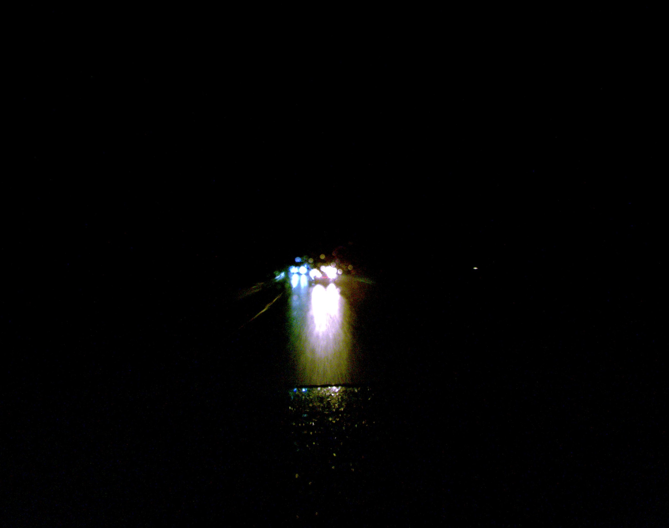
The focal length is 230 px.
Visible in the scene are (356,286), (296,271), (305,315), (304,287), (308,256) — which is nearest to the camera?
(305,315)

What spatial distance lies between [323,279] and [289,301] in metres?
8.67

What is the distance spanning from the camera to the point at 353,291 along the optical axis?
1370 cm

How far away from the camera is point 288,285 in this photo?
19.2 meters

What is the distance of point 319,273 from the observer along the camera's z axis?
19906 millimetres

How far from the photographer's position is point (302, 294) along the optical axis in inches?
528

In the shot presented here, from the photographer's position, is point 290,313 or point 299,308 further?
point 299,308

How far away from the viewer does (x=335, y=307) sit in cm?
917

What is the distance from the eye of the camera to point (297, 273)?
39402 millimetres

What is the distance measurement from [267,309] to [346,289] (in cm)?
621

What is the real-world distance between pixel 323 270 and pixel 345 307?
12940 mm

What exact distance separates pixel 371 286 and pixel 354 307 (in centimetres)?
705

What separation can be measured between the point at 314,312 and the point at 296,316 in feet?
2.68

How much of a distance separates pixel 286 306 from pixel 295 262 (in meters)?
59.1

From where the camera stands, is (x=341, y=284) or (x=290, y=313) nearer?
(x=290, y=313)

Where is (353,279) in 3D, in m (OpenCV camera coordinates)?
(1.62, 1.21, 21.84)

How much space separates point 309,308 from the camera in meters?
9.03

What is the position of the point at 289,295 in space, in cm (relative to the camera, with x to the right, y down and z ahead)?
(-255, 161, 1308)

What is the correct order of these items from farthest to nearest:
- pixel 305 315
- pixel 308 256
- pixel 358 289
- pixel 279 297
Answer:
pixel 308 256 > pixel 358 289 > pixel 279 297 > pixel 305 315

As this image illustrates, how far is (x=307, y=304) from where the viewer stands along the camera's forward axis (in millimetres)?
10034

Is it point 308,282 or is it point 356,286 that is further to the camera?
point 308,282

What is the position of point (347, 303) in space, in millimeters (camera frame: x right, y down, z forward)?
(481, 1568, 9920)

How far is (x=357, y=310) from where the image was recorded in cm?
839
